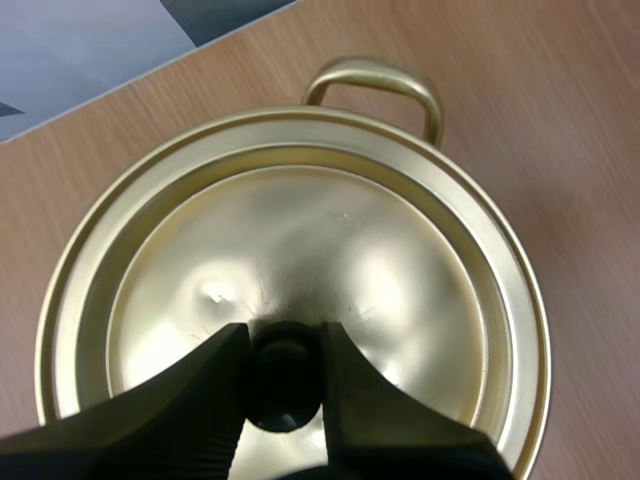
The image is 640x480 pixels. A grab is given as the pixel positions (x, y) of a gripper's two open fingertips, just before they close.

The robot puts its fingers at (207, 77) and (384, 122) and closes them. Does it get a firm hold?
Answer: No

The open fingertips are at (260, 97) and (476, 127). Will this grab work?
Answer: Yes

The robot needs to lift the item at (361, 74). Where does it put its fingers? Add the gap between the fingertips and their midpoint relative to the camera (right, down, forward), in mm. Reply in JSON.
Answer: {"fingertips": [[278, 94], [460, 132]], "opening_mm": 76, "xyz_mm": [17, -52, 159]}

